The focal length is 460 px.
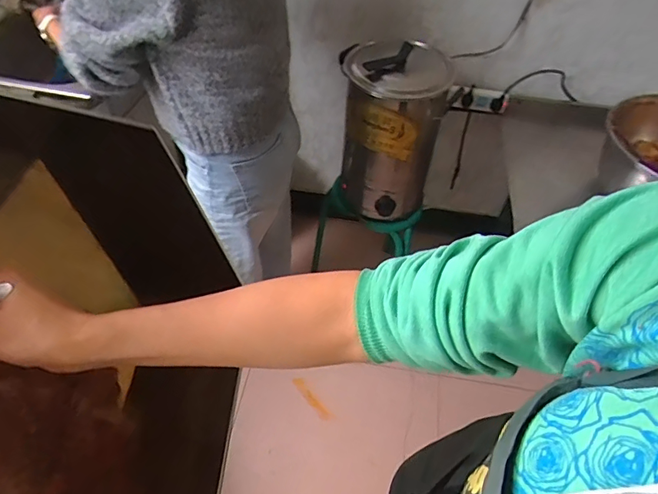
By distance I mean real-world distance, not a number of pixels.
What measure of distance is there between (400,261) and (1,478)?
0.49 metres

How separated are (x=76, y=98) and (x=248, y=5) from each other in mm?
439

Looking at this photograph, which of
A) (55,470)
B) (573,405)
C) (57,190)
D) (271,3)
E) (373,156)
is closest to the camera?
(573,405)

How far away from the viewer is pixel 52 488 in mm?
516

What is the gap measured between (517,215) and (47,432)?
107.2 cm

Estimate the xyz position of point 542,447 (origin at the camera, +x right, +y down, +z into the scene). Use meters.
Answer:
(0.114, 0.107, 0.244)

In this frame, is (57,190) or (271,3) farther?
(271,3)

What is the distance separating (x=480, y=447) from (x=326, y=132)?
52.25 inches

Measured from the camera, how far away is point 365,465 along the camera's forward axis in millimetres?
1287

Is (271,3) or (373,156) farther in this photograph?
(373,156)

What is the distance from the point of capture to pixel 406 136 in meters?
1.04

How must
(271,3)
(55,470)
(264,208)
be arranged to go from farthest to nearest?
1. (264,208)
2. (271,3)
3. (55,470)

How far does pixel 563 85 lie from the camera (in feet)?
3.79

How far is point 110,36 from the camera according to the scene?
665mm

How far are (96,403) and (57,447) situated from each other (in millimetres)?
66

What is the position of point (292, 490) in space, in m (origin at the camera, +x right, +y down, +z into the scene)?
(-0.100, 0.676, 1.266)

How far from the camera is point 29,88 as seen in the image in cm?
90.7

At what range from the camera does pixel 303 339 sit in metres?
0.36

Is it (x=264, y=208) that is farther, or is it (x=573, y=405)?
(x=264, y=208)

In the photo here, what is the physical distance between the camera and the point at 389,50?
3.333 feet

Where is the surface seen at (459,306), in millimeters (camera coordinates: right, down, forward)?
(83, 38, 290)

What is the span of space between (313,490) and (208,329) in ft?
3.63

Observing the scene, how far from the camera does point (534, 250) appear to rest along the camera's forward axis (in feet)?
0.89
